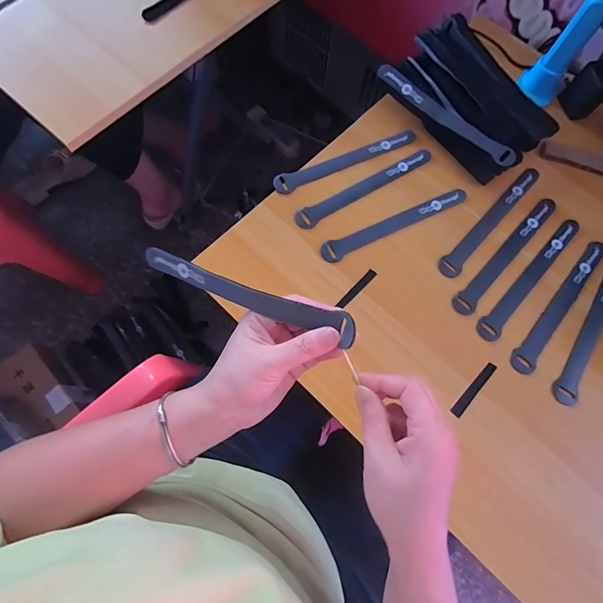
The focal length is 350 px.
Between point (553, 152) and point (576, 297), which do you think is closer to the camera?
point (576, 297)

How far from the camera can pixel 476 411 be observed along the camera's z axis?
368mm

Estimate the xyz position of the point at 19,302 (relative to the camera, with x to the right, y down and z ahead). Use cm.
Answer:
(-70.7, 0.2, 88.6)

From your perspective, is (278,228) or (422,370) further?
(278,228)

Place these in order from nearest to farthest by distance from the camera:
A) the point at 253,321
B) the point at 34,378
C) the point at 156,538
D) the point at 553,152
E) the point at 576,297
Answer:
the point at 156,538
the point at 253,321
the point at 576,297
the point at 553,152
the point at 34,378

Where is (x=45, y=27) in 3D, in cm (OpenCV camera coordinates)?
(-35.0, -37.5, 48.2)

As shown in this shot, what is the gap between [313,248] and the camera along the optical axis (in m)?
0.415

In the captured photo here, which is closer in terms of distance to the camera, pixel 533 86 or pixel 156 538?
pixel 156 538

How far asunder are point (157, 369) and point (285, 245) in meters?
0.200

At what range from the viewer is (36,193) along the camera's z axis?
939 millimetres

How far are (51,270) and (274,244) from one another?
604mm

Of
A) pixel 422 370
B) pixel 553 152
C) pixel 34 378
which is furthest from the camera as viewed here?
pixel 34 378

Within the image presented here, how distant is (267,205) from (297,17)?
0.849 m

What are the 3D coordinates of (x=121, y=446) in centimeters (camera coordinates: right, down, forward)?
(-13.5, 10.8, 26.4)

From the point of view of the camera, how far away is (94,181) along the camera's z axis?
3.226 feet

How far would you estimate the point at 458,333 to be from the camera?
394 millimetres

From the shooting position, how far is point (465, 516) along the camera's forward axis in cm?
34.9

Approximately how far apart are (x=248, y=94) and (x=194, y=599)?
4.109 feet

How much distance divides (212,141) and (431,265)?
871 millimetres

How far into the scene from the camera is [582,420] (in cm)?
37.0

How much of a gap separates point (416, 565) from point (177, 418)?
0.192 meters

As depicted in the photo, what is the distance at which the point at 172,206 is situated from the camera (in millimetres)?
847

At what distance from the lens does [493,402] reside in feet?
1.220
